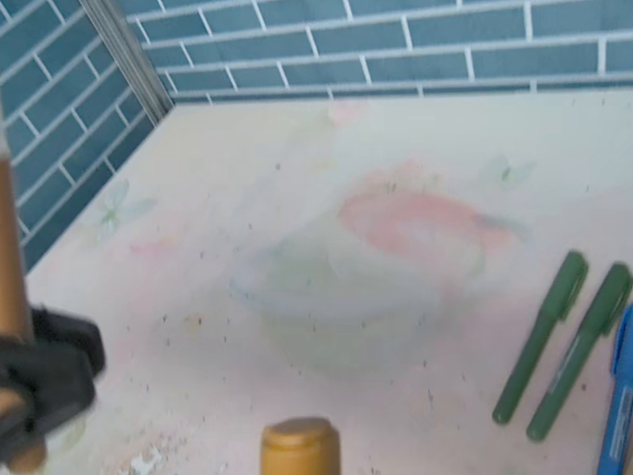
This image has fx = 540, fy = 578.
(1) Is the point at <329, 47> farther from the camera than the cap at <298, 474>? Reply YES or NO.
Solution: YES.
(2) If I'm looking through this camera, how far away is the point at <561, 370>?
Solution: 364 mm.
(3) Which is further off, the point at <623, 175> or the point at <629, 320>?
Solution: The point at <623, 175>.
